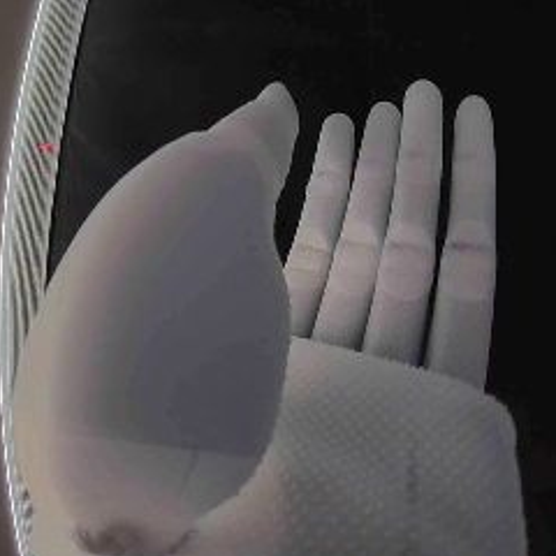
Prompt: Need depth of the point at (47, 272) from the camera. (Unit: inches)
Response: Somewhere near 41.8 inches.

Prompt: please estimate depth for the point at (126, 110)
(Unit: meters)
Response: 0.867 meters.

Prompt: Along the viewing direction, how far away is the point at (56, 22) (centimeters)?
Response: The point at (56, 22) sits about 87.7 centimeters away.

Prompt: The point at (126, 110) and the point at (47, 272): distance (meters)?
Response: They're about 0.646 meters apart.

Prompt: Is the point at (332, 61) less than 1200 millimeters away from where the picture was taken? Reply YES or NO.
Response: YES

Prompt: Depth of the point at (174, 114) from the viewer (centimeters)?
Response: Close to 77.8 centimeters.

